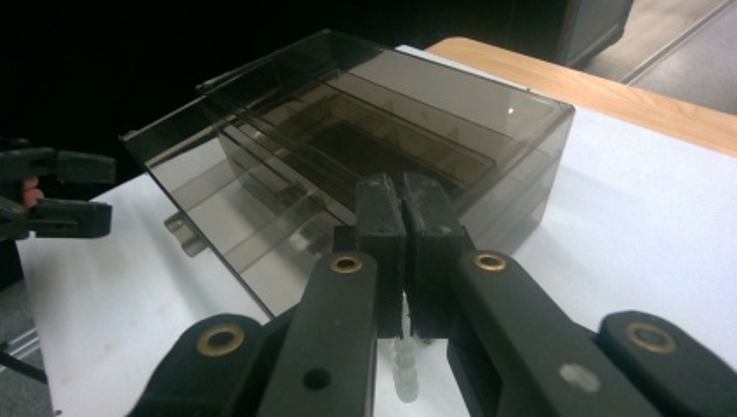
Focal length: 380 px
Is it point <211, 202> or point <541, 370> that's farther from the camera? Point <211, 202>, by depth.
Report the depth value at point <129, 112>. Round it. Its depth is about 113 centimetres.
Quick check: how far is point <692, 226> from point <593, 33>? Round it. Best guess: 172 centimetres.
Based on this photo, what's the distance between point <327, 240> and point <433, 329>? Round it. Somewhere around 23 centimetres.
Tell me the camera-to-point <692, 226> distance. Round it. Somewhere near 27 centimetres.
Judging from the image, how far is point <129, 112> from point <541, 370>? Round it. 135 centimetres
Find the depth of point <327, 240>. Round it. 30 centimetres from the camera.
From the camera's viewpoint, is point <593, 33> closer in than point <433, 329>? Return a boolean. false
